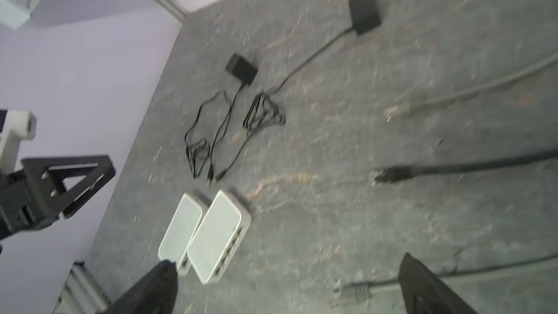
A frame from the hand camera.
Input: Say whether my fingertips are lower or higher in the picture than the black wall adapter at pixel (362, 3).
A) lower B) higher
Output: A)
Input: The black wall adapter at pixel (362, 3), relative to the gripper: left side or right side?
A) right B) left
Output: A)
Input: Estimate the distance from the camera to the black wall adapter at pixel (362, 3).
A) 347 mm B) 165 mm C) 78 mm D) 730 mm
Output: A)
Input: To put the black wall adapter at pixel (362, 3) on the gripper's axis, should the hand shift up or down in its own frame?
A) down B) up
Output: B)
